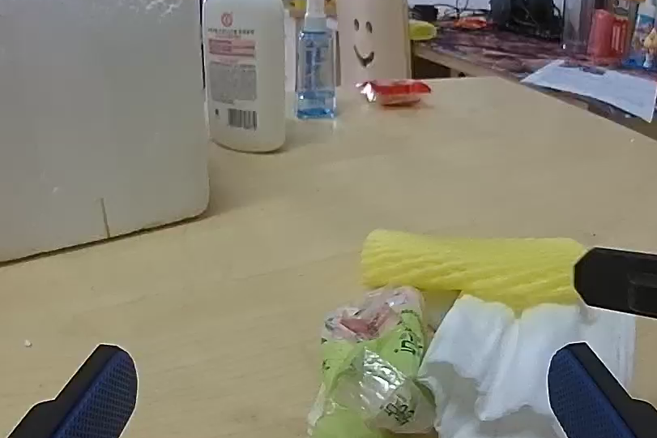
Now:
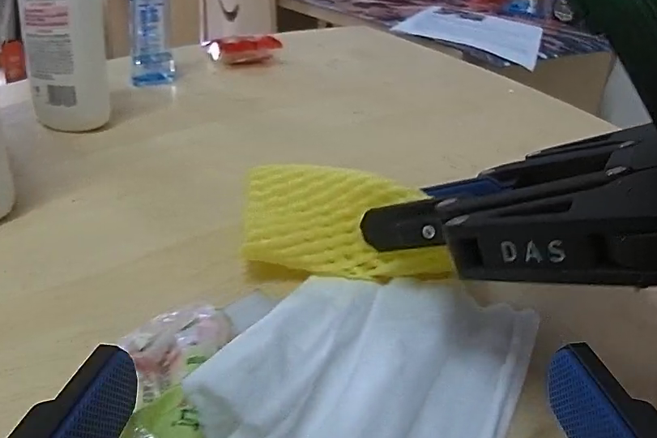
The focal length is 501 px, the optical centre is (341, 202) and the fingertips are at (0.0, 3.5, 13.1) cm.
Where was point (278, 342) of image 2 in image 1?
[465, 323]
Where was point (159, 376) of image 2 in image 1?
[370, 333]
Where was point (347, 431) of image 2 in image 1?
[525, 389]
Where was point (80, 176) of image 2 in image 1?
[261, 190]
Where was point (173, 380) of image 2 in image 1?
[384, 338]
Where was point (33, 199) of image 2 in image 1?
[221, 205]
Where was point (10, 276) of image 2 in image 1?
[208, 264]
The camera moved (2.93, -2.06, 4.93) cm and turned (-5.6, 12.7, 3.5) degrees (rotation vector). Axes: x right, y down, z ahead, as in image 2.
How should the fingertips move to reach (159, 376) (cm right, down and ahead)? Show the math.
In image 1: (370, 333)
Lens distortion: too large to triangulate
Depth by eye ~ 13.8 cm
Right of the camera ~ -5.5 cm
Down from the camera ~ 5.3 cm
From the fingertips = (right, down, depth) - fingertips = (-5.5, 5.3, 13.8) - (0.0, 3.5, 13.1) = (-5.5, 1.8, 0.7) cm
Between the fingers? no
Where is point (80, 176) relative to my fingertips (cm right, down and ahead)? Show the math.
In image 1: (261, 190)
Lens distortion: too large to triangulate
Depth by eye ~ 28.0 cm
Right of the camera ~ -16.2 cm
Down from the camera ~ -1.6 cm
From the fingertips = (right, down, depth) - fingertips = (-16.2, -1.6, 28.0) - (0.0, 3.5, 13.1) = (-16.2, -5.1, 14.9) cm
Between the fingers? no
